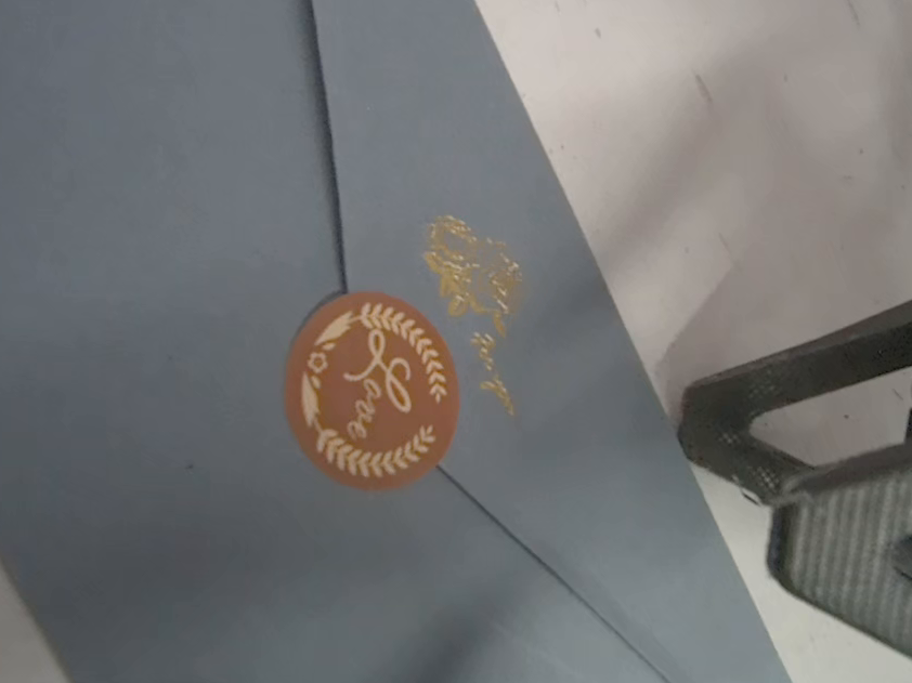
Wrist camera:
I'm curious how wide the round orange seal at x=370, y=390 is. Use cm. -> Approximately 3.1 centimeters.
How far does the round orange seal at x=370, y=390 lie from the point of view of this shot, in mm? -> Approximately 123 millimeters.
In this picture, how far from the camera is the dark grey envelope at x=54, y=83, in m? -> Approximately 0.104 meters.
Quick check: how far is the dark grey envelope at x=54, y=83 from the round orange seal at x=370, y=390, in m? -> Approximately 0.063 meters.
